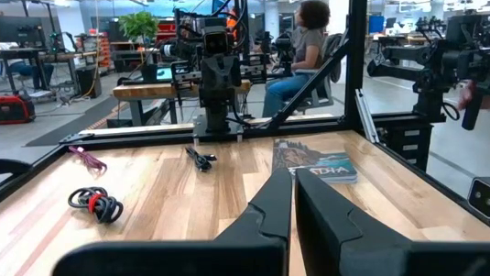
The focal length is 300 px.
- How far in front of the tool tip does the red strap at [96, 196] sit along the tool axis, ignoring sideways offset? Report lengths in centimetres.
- 28.9 cm along the approach axis.
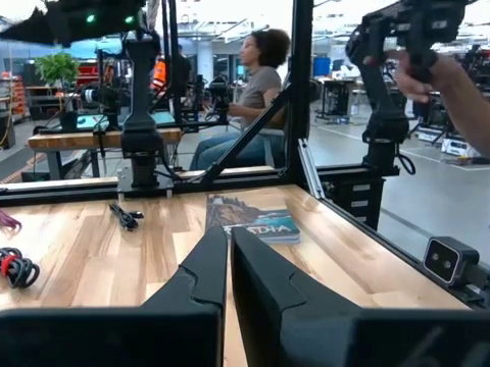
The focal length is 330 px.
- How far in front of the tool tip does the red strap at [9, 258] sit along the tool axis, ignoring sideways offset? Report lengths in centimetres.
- 29.0 cm along the approach axis.
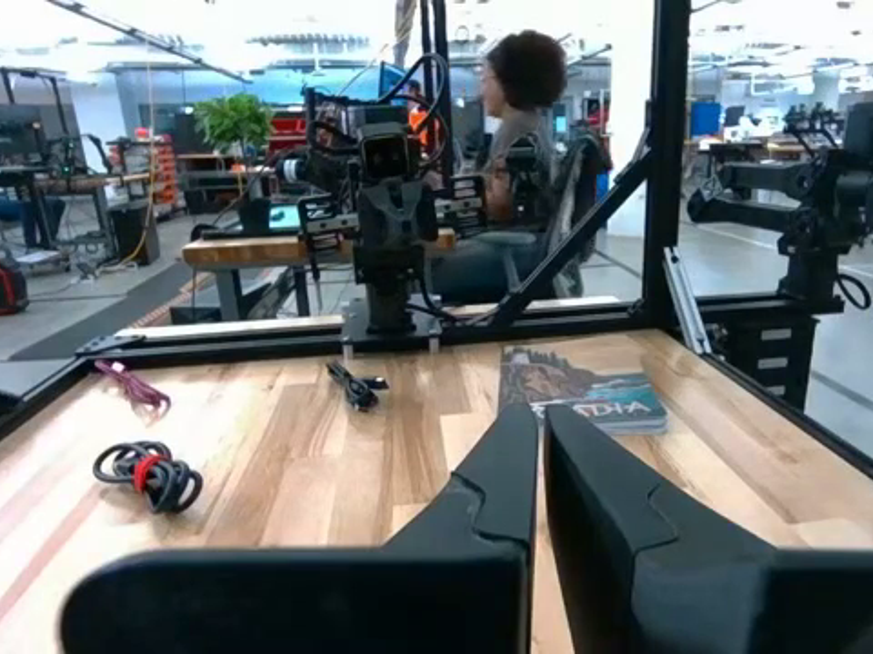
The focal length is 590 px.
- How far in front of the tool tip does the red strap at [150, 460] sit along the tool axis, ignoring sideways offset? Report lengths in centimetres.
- 29.0 cm along the approach axis.
